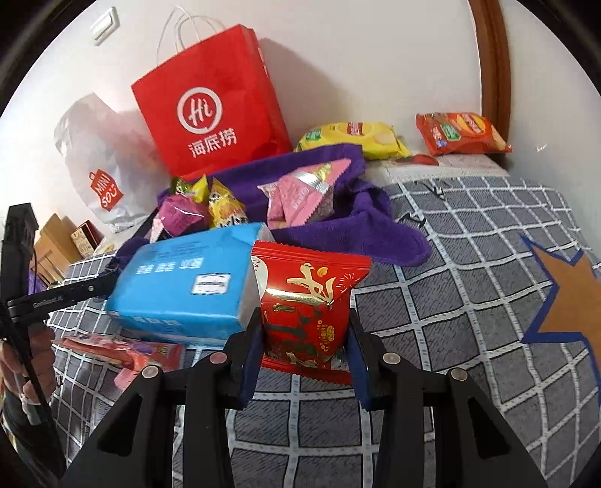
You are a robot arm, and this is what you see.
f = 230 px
Question: the point at (297, 304) or the point at (206, 353) nearer to camera
Answer: Pretty sure it's the point at (297, 304).

Question: Is the point at (471, 211) located more distant from the camera compared to the point at (344, 140)?
Answer: Nope.

Question: How far is the point at (314, 104) from me, looking through this camera (inches)?
Answer: I'd estimate 14.9 inches.

Question: In this picture, how far from the camera is the point at (331, 151) (inches)?
Answer: Close to 12.7 inches.

Question: How far is the point at (344, 140) to the point at (471, 211) (inches)?
Answer: It comes to 8.8 inches.

Question: What's the camera's distance to the point at (143, 183) (inches)?
Answer: That's 14.3 inches.

Question: How far are the point at (206, 353) and the point at (297, 304) from each other (inches)?
Answer: Looks like 4.7 inches.

